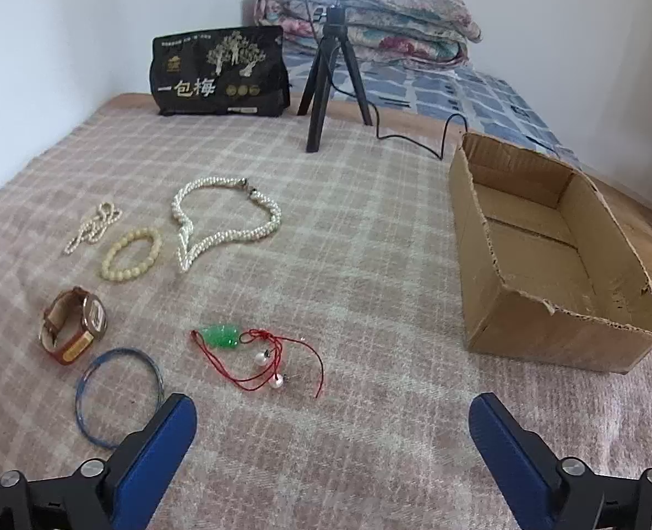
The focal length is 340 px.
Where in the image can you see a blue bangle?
(120,396)

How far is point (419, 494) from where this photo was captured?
0.476ft

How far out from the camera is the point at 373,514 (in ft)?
0.453

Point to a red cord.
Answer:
[276, 358]

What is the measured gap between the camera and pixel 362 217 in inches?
12.18

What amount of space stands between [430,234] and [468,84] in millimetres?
977

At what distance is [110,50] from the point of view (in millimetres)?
496

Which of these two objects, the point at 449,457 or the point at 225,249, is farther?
the point at 225,249

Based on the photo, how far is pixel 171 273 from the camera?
0.247 m

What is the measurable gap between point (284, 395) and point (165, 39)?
0.568m

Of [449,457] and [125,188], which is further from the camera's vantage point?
[125,188]

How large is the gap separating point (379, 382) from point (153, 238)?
0.223 meters

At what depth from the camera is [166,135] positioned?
0.439 metres

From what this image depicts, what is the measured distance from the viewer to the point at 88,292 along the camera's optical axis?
228mm

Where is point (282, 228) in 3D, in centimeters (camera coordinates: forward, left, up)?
(29.1, 3.7, 3.1)

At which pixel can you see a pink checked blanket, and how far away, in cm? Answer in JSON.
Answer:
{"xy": [340, 485], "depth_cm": 14.9}

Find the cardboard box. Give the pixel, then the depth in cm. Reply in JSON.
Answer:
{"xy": [555, 259], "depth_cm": 28.9}

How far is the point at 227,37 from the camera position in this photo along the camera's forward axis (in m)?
0.417

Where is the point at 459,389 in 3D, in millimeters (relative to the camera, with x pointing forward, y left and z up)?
(193, -85, -77)

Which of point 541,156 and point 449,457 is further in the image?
point 541,156

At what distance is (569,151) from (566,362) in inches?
25.93
